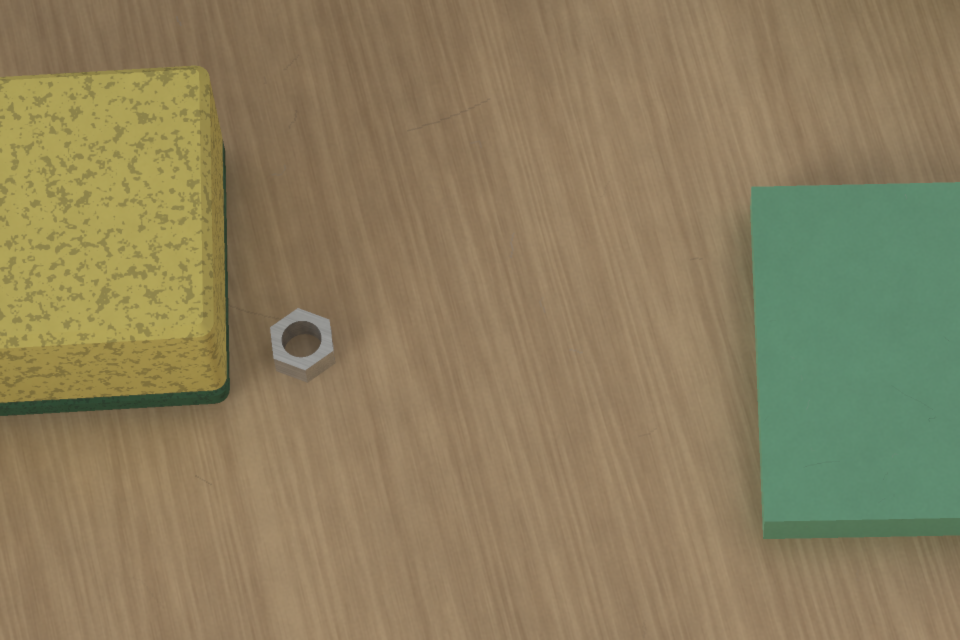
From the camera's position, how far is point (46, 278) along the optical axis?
786 millimetres

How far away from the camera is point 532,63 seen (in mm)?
845

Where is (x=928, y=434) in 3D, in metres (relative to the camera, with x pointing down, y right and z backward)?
(0.024, 0.094, -0.793)

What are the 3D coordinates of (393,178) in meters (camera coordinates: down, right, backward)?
(-0.031, -0.019, -0.835)

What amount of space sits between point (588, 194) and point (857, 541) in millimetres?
99

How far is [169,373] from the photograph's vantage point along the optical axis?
2.615 ft

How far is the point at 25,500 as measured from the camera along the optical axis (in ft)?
2.642

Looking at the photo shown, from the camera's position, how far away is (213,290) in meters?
0.787

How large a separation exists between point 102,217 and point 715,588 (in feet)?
0.490

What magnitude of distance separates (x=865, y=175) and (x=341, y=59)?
0.120 m

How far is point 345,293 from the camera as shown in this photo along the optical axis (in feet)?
2.700

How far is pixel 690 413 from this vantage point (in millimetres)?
808

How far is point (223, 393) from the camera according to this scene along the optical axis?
2.655ft

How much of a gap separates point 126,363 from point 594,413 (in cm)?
10.0

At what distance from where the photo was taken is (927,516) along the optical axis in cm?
78.5

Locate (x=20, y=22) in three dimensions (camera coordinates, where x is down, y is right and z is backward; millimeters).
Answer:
(-67, -103, -855)

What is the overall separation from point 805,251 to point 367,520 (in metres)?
0.110

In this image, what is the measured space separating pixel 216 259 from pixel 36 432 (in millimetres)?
56
